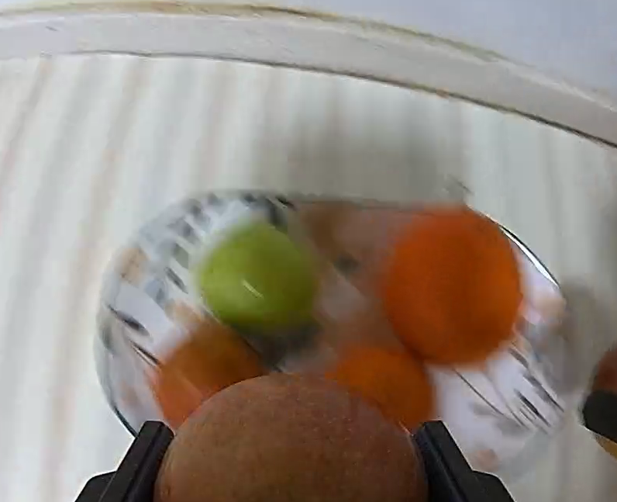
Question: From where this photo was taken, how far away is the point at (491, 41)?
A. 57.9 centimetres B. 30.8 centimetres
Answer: B

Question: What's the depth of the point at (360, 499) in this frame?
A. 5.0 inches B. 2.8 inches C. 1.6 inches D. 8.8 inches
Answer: B

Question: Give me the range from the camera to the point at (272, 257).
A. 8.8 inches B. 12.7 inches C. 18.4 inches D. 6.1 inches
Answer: A

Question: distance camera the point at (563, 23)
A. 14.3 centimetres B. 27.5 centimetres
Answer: B

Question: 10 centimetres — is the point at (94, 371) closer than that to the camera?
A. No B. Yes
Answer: A

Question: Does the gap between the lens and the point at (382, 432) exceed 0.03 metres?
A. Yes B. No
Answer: A

